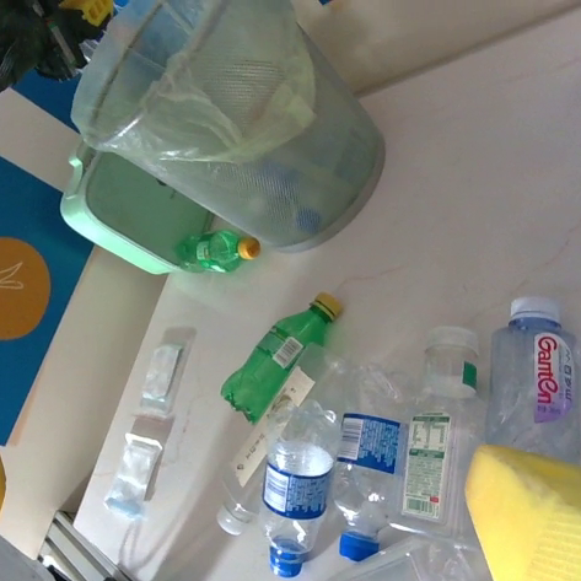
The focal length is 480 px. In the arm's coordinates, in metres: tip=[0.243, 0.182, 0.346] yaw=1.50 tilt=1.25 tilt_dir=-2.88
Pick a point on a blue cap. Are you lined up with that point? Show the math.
Blue cap: pixel (358, 547)
Spot straight below the gripper: right of the image
Gap right in the image: about -0.158 m
Gap up in the image: about 0.041 m
Image right, in the arm's axes = (cos(yaw), sin(yaw)) = (cos(1.50), sin(1.50)) = (0.071, 0.997)
Image up, in the arm's axes = (-sin(yaw), cos(yaw)) = (-0.997, 0.071)
Move = gap right * image right + gap up * image up = -0.158 * (0.071, 0.997) + 0.041 * (-0.997, 0.071) = (-0.052, -0.155) m
New position = tip + move = (0.243, 0.182) + (-0.052, -0.155) = (0.191, 0.027) m
Distance to move = sqrt((-0.052)^2 + (-0.155)^2) = 0.163 m
Lined up (within 0.02 m)? 0.163 >= 0.02, so no
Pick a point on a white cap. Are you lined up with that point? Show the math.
White cap: pixel (543, 307)
Spot straight below the gripper: right of the image
Gap right in the image: about 0.029 m, ignoring height (the point only appears left of the landing spot because of the viewpoint)
Gap up in the image: about 0.177 m
Image right, in the arm's axes = (cos(yaw), sin(yaw)) = (cos(1.50), sin(1.50)) = (0.071, 0.997)
Image up, in the arm's axes = (-sin(yaw), cos(yaw)) = (-0.997, 0.071)
Move = gap right * image right + gap up * image up = 0.029 * (0.071, 0.997) + 0.177 * (-0.997, 0.071) = (-0.174, 0.041) m
New position = tip + move = (0.243, 0.182) + (-0.174, 0.041) = (0.069, 0.223) m
Distance to move = sqrt((-0.174)^2 + 0.041^2) = 0.179 m
Lined up (within 0.02 m)? 0.179 >= 0.02, so no
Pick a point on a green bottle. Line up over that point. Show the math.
Green bottle: pixel (253, 386)
Spot straight below the gripper: right of the image
Gap right in the image: about -0.242 m
Gap up in the image: about 0.200 m
Image right, in the arm's axes = (cos(yaw), sin(yaw)) = (cos(1.50), sin(1.50)) = (0.071, 0.997)
Image up, in the arm's axes = (-sin(yaw), cos(yaw)) = (-0.997, 0.071)
Move = gap right * image right + gap up * image up = -0.242 * (0.071, 0.997) + 0.200 * (-0.997, 0.071) = (-0.217, -0.227) m
New position = tip + move = (0.243, 0.182) + (-0.217, -0.227) = (0.026, -0.045) m
Distance to move = sqrt((-0.217)^2 + (-0.227)^2) = 0.314 m
Already lined up (within 0.02 m)? 0.314 >= 0.02, so no
